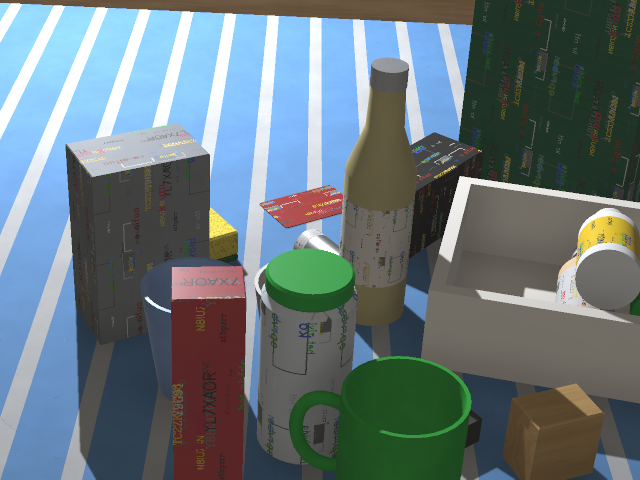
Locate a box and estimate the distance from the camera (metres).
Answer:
(133, 219), 0.988 metres

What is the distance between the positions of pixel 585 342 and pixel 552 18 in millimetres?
326

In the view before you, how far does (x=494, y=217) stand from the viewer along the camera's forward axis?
1.161 metres

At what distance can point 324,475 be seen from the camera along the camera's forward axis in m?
0.912

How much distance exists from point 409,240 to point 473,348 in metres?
0.109

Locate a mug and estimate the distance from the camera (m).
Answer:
(392, 408), 0.896 m

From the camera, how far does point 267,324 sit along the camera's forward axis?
0.865m

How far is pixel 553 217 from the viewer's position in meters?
1.148

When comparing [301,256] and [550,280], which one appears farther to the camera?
[550,280]

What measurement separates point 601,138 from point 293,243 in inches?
11.98

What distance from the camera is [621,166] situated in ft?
3.769

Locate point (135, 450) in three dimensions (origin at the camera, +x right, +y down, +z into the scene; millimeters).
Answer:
(-137, 157, 925)

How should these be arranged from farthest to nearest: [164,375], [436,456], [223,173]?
[223,173] > [164,375] > [436,456]

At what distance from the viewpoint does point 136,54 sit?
1553 mm

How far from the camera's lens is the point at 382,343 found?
105.6 cm

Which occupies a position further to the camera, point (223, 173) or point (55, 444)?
point (223, 173)

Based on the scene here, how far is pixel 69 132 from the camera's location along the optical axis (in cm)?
136.2

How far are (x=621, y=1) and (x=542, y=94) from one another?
0.128m

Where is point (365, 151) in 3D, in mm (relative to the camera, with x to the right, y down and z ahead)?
(37, -72, 1005)
